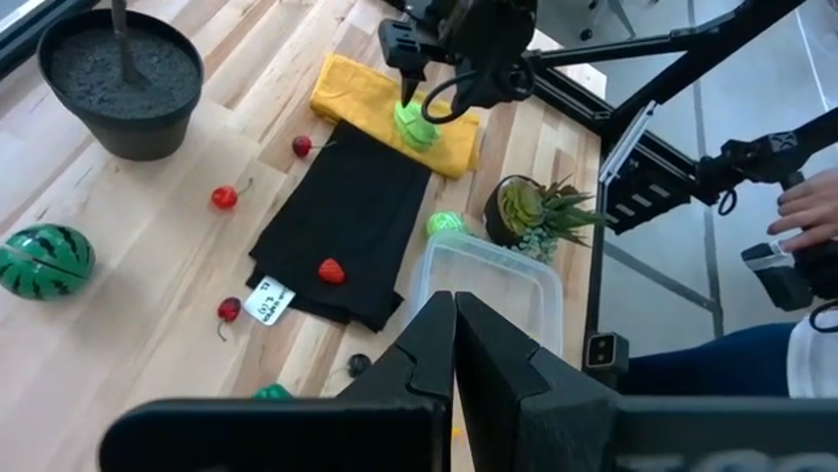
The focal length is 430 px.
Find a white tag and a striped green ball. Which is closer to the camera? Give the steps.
White tag: pixel (266, 303), depth ~ 43.1 cm
Striped green ball: pixel (47, 256), depth ~ 32.6 cm
Depths: 32.6 < 43.1
Answer: striped green ball
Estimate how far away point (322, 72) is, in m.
0.564
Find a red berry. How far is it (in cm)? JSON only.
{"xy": [301, 144], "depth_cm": 50.5}
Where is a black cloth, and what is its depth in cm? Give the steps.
Location: (345, 220)
Edge pixels: (288, 198), (399, 262)
Size in pixels = sqrt((399 - 288)**2 + (262 - 198)**2) = 128 px
Real size ~ 14.7 cm
Distance = focal length * real size / size in pixels = 430 * 14.7 / 128 = 49.4 cm
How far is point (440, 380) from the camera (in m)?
0.062
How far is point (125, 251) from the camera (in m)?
0.398
